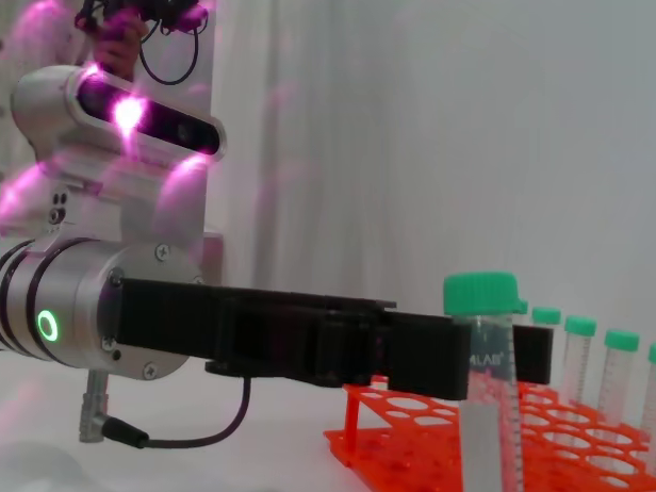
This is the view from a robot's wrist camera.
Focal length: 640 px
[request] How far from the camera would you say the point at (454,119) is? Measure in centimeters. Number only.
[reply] 89.9
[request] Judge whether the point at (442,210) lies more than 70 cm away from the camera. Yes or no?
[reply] yes
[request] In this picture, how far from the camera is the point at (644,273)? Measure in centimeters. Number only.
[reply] 61.7
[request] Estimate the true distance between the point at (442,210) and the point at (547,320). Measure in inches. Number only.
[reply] 15.2
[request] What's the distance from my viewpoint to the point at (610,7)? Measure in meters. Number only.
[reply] 0.668
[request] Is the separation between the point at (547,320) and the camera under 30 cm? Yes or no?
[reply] no
